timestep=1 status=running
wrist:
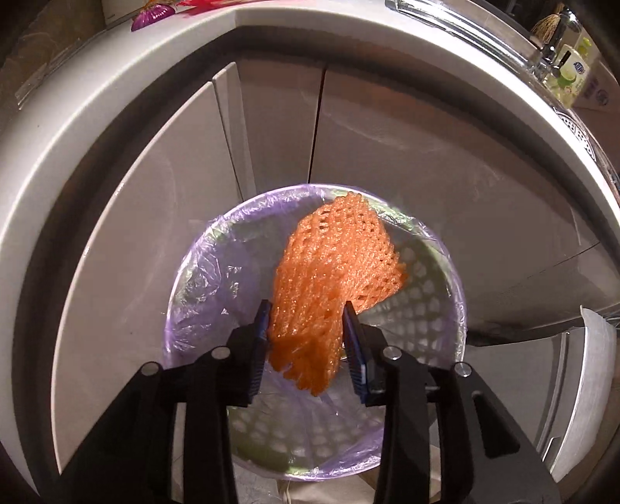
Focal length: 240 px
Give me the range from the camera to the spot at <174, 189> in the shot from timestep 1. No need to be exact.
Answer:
It's roughly 158 mm from the lens.
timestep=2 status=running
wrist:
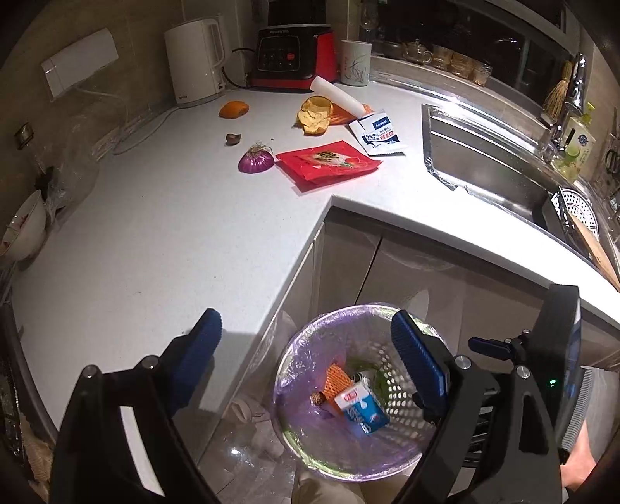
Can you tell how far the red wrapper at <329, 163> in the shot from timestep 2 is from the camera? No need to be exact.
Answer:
Depth: 289 mm.
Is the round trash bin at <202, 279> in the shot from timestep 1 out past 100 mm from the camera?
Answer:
Yes
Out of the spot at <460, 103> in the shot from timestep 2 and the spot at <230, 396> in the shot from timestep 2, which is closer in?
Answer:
That's the spot at <230, 396> in the shot from timestep 2.
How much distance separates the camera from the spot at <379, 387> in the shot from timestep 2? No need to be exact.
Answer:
It's about 460 mm away.
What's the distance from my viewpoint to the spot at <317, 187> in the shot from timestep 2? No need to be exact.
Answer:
It's about 275 mm away.
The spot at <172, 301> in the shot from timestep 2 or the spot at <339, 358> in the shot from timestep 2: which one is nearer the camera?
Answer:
The spot at <172, 301> in the shot from timestep 2 sits closer.
